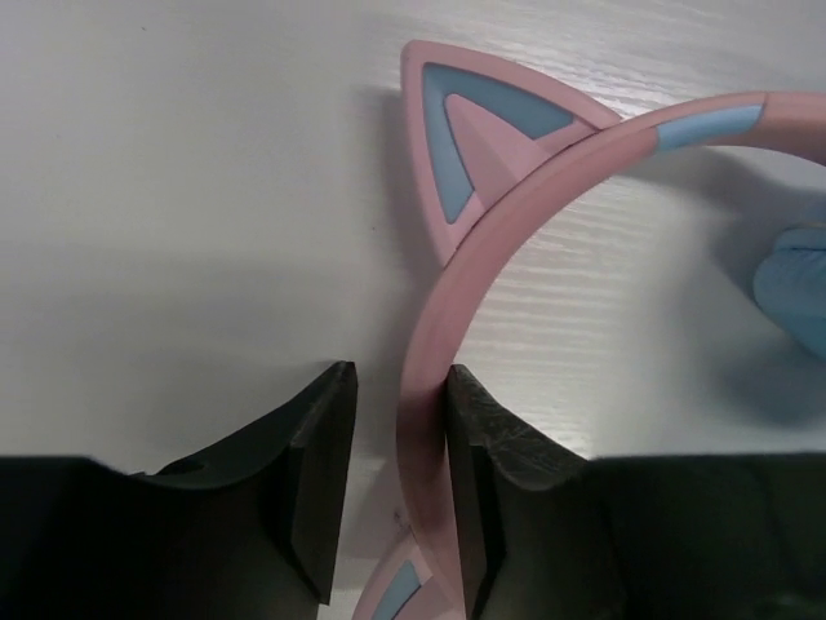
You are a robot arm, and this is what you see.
After rotating this photo by 360 degrees, is the pink cat-ear headband to the left or right of the ear cup? -> Left
Which way should the ear cup slide to get farther from the centre of the photo, left or right? -> Right
Treating the image as a 2D array with row 0 at the bottom, is the ear cup in a higher-numbered row than the pink cat-ear headband? -> No
After rotating the image 180 degrees, would the ear cup be shown lower than the cat ear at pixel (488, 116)? -> No
